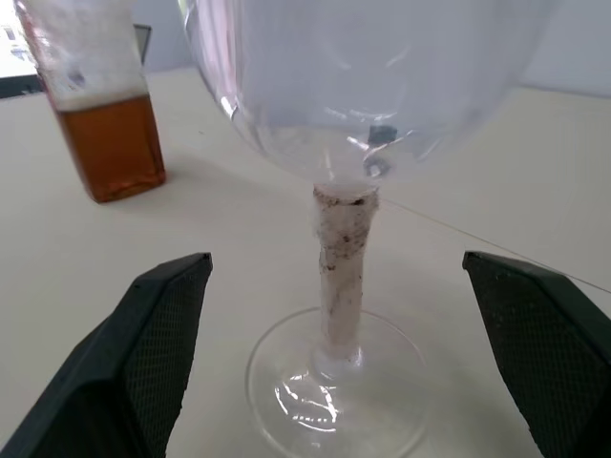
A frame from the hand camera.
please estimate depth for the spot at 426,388 About 0.135 m.
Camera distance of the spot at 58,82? 0.223 m, roughly.
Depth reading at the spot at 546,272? 0.076 m or so.
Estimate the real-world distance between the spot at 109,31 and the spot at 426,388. Around 0.258 m, point to point.
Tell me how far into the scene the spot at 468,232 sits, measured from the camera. Estimated at 0.226 m.
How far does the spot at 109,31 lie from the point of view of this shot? Roughly 0.226 m.
